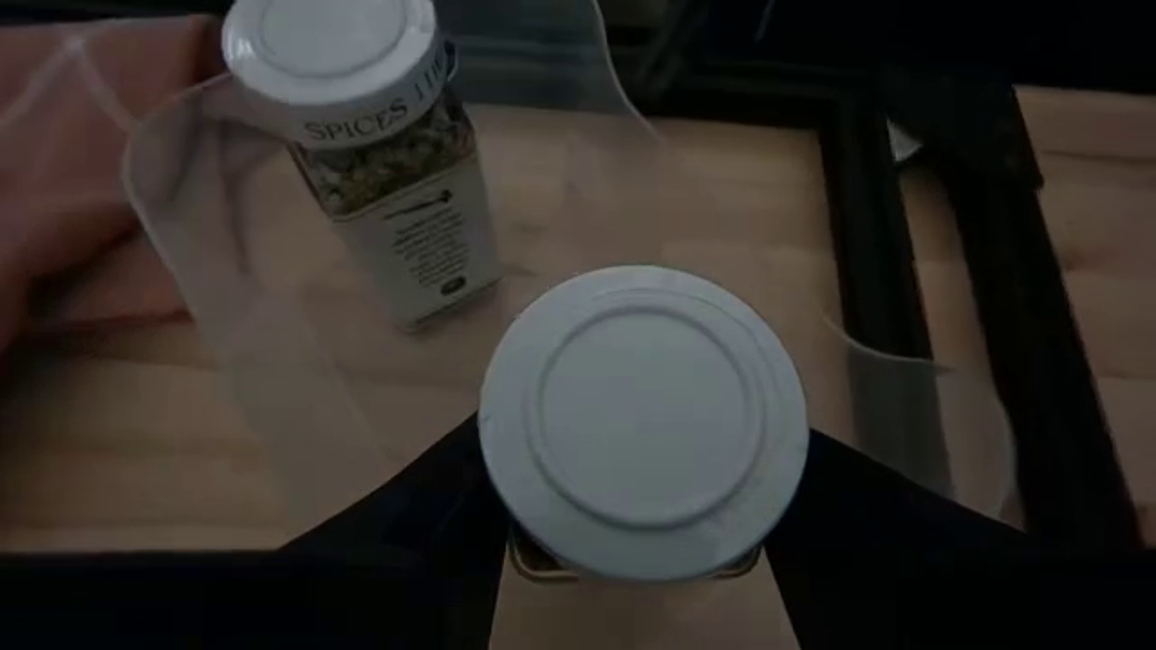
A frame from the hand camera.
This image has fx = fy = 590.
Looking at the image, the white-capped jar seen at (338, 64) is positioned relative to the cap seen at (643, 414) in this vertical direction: up.
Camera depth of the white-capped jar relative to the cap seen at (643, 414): farther.
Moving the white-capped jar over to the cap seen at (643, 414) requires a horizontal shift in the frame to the right.
